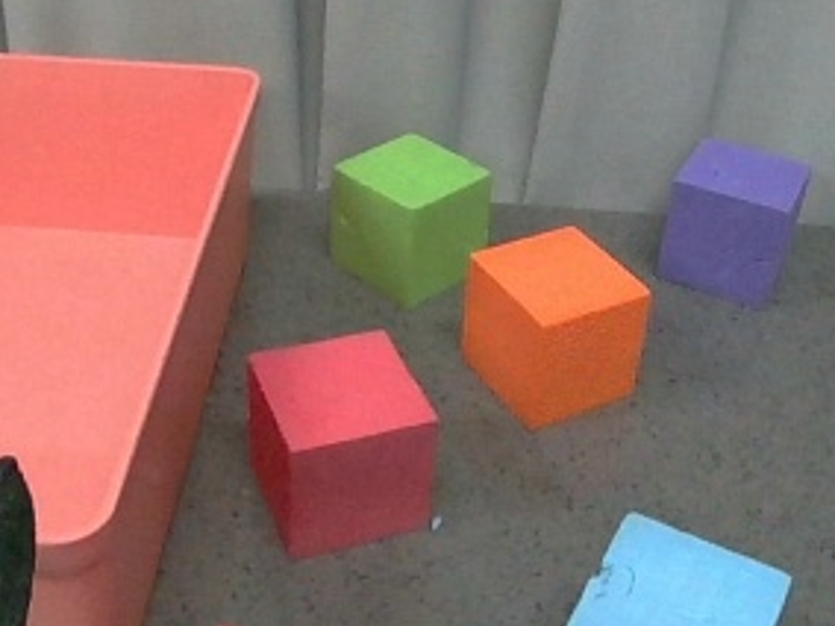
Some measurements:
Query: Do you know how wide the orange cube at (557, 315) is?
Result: 9.0 cm
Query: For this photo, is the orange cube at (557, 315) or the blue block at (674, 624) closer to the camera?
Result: The blue block
